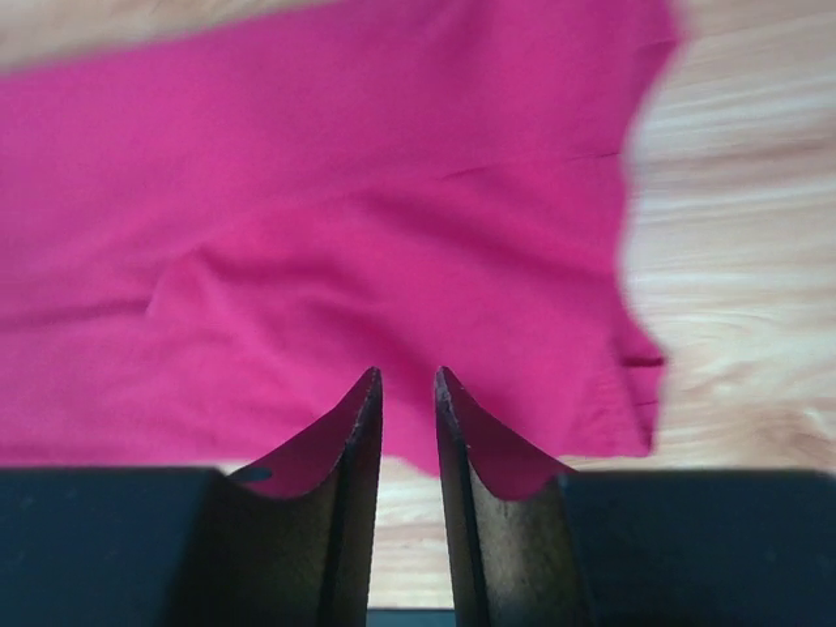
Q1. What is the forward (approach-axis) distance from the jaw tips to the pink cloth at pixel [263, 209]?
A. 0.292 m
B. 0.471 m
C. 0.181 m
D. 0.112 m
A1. D. 0.112 m

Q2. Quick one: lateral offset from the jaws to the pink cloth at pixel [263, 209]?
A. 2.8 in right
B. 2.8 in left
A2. B. 2.8 in left

